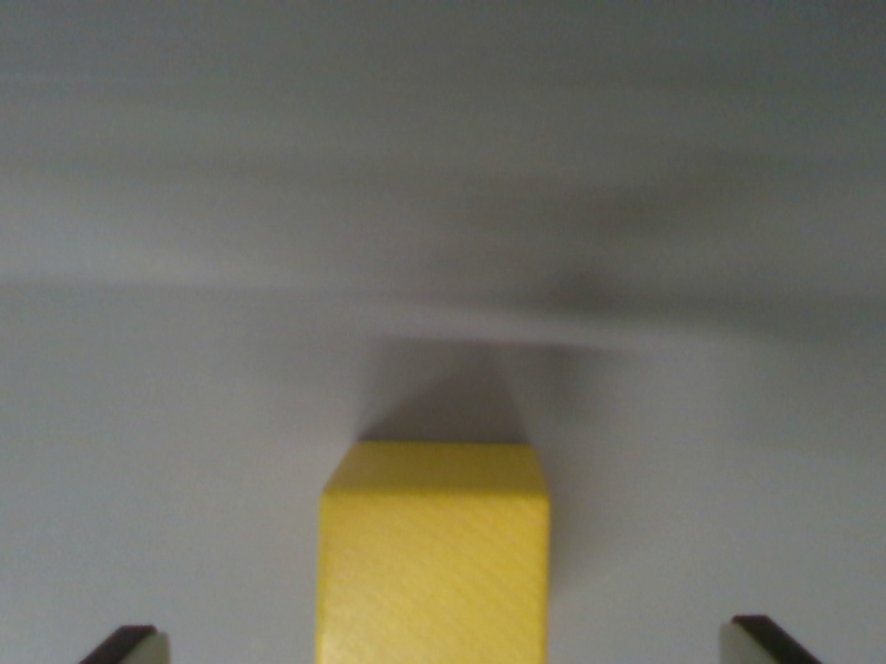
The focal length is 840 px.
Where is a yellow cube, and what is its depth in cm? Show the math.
Location: (435, 526)
Edge pixels: (320, 553), (547, 553)
Size in pixels = 547 - 320 = 227 px
Physical size ≈ 4.1 cm
Depth = focal length × physical size / size in pixels = 840 × 4.1 / 227 = 15.2 cm
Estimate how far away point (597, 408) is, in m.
0.196
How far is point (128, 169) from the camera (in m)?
0.190
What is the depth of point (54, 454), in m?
0.199
